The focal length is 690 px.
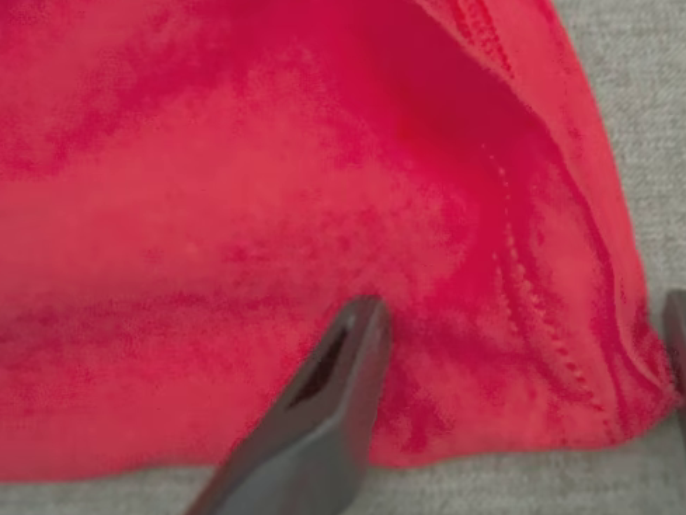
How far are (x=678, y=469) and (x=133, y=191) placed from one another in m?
0.090

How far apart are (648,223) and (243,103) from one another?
6.8 centimetres

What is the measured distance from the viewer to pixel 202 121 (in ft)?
0.390

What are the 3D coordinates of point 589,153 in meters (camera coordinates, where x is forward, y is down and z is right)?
(0.103, -0.016, 0.038)

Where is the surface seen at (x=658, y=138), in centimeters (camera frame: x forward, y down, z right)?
(10.7, -2.0, 5.2)

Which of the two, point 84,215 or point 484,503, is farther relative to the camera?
point 84,215

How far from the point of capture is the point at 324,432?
8.3cm

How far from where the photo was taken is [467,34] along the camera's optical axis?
0.369 feet

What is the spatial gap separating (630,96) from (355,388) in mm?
68

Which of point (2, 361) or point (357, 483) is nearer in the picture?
point (357, 483)

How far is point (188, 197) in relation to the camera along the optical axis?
11.3 centimetres

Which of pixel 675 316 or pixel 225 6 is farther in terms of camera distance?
pixel 225 6

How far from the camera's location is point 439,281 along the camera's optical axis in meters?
0.102

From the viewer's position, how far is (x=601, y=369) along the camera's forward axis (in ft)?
0.291

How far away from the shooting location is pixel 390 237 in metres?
0.106

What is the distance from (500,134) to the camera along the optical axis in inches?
3.99

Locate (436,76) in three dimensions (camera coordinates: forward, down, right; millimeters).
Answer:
(105, -28, 14)

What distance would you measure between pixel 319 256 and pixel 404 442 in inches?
1.19

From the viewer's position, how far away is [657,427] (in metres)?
0.089

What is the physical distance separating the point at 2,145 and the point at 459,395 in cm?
8.2
